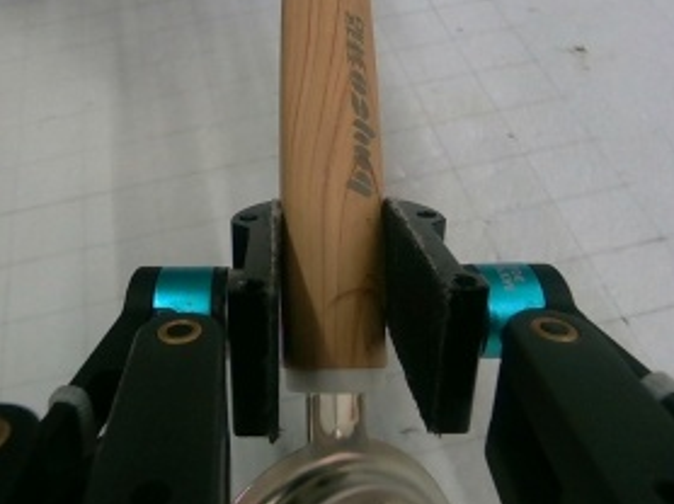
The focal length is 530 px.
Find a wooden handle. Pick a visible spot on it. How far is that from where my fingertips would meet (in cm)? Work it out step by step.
Where the fingertips would meet: at (321, 257), depth: about 11.2 cm
Wooden handle: at (330, 161), depth: about 8.7 cm
Forward = object depth - fingertip depth = 8.7 - 11.2 = -2.5 cm
Right of the fingertips: about 0.0 cm
Down from the fingertips: about -1.7 cm
Straight-line distance = sqrt(forward^2 + right^2 + down^2) = sqrt((-2.5)^2 + 0.0^2 + (-1.7)^2) = 3.0 cm
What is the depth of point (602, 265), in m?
0.15
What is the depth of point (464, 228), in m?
0.16
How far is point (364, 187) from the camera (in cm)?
8.7
